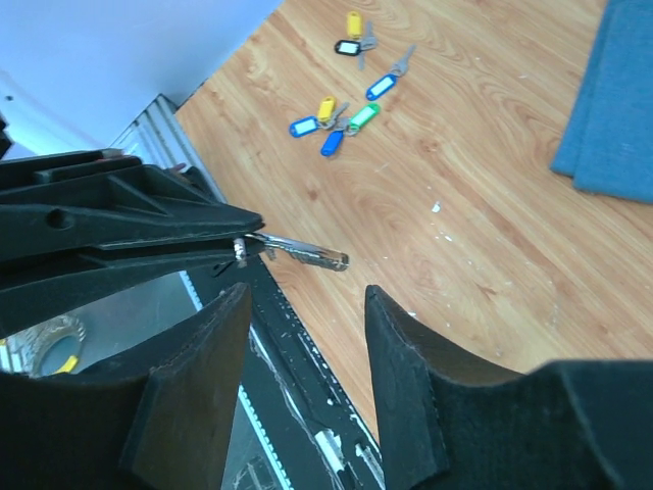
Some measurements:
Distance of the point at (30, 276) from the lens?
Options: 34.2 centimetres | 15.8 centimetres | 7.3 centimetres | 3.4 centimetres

15.8 centimetres

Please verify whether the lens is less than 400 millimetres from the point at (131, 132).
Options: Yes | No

No

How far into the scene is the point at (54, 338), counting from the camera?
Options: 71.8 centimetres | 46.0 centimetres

71.8 centimetres

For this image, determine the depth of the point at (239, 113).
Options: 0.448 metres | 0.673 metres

0.673 metres

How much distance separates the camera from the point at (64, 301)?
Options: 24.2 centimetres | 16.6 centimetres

16.6 centimetres

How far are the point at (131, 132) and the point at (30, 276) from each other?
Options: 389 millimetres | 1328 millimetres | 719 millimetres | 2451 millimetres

719 millimetres

